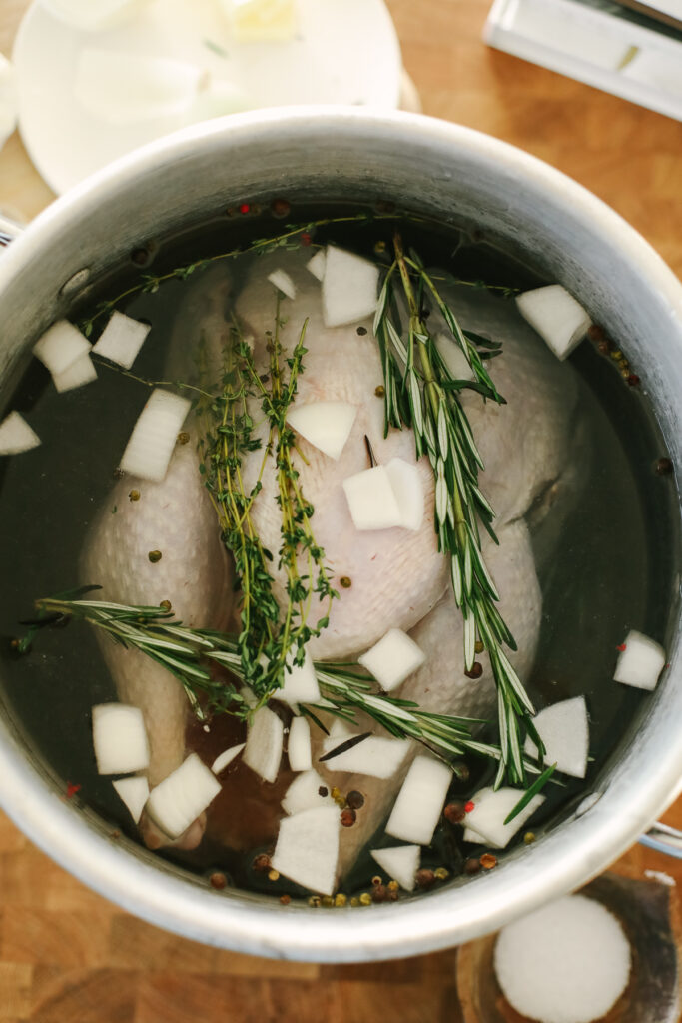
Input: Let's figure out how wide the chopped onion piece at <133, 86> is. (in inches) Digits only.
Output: 1.4
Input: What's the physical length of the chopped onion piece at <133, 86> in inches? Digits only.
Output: 2.4
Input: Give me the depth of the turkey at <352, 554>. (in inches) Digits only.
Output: 23.4
